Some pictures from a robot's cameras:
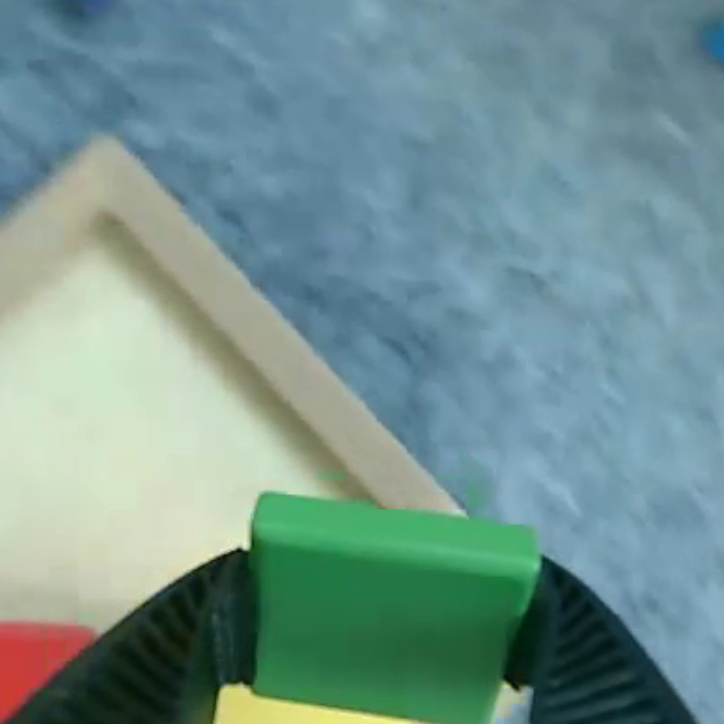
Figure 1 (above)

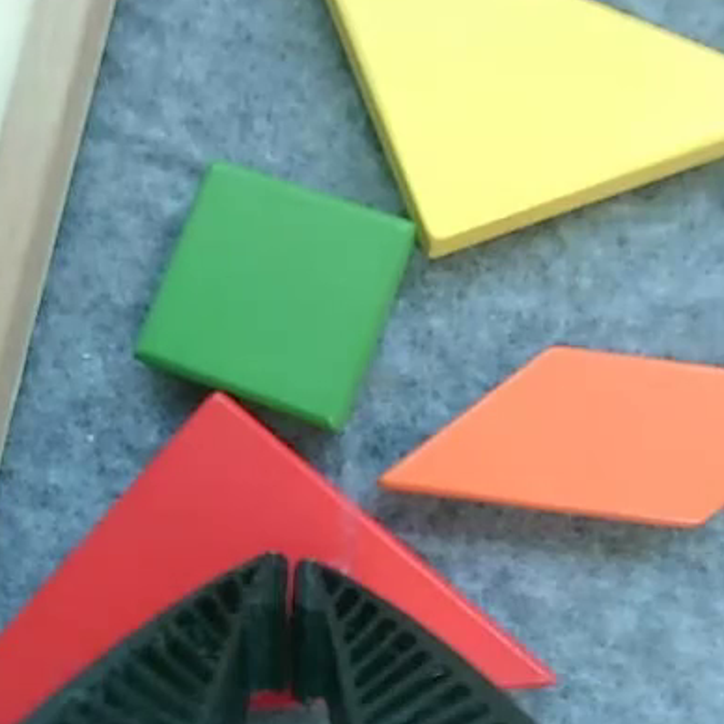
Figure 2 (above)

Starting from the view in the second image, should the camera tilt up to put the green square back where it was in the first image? Yes
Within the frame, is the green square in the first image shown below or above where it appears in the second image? Below
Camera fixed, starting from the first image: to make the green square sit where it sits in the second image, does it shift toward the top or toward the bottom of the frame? Toward the top
